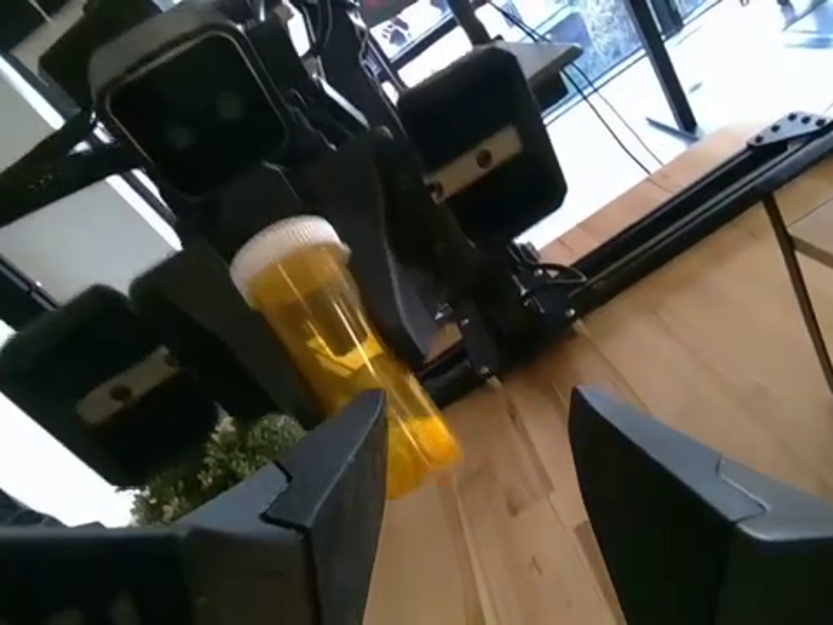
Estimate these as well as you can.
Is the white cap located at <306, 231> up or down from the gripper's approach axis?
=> up
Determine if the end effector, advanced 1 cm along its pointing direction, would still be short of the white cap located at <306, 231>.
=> yes
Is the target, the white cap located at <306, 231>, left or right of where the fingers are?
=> left
